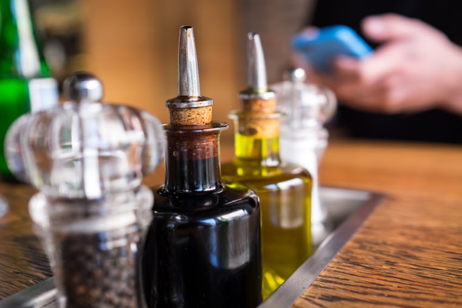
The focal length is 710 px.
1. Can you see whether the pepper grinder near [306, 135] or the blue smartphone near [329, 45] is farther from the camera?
I think the blue smartphone.
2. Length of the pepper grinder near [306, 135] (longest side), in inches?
5.5 inches, roughly.
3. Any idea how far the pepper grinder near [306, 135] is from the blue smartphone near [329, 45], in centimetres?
They're about 29.1 centimetres apart.
